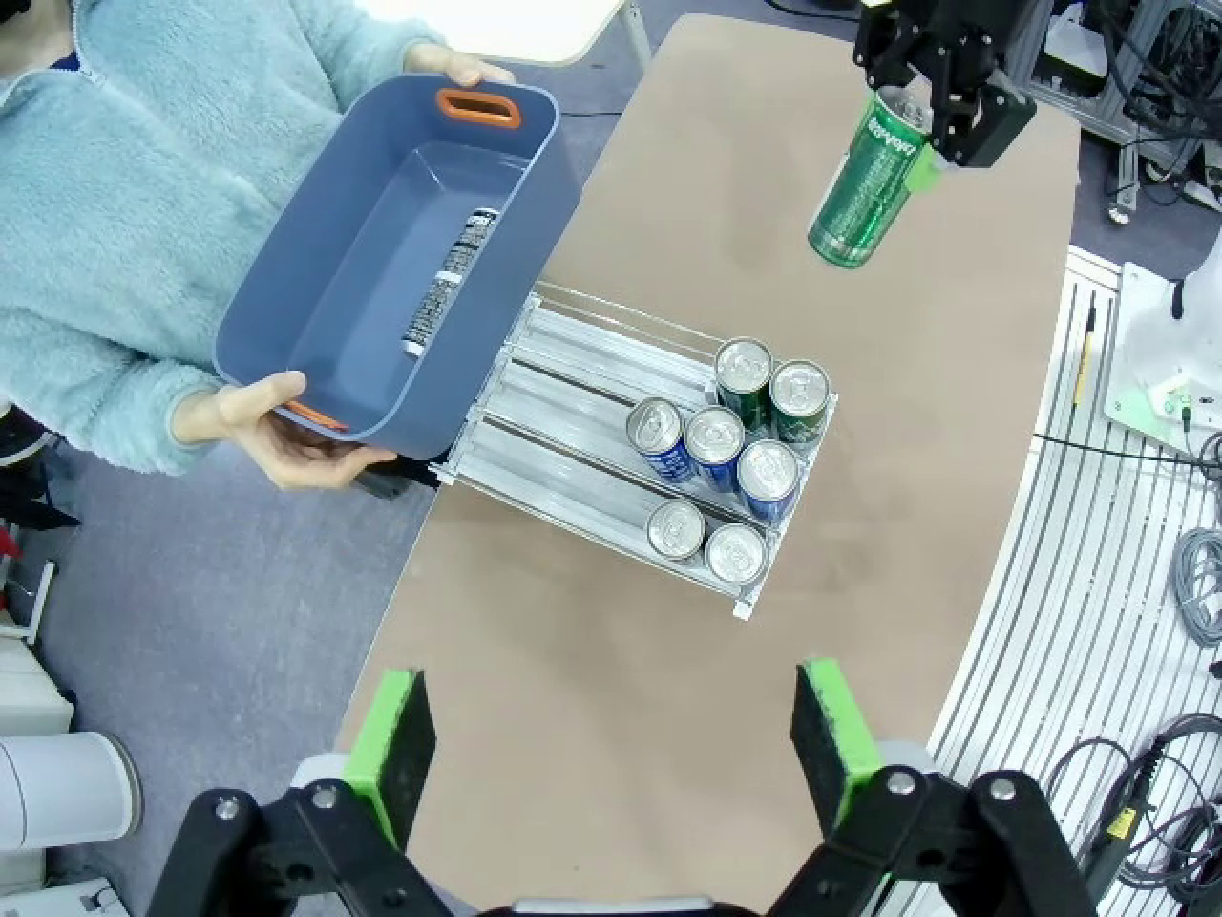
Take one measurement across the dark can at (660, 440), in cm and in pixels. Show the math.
True size ≈ 4.2 cm
Edges: (634, 447), (682, 435)
Apparent size = √((682 − 634)² + (447 − 435)²) = 49 px
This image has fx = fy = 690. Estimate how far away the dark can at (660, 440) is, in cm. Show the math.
Depth = focal length × true size ÷ apparent size = 690 × 4.2 ÷ 49 = 59.1 cm
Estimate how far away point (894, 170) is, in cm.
38.0
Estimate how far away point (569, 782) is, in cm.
67.2
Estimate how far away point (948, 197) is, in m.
0.71
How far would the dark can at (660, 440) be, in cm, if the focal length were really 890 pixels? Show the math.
Depth = focal length × true size ÷ apparent size = 890 × 4.2 ÷ 49 = 76.3 cm
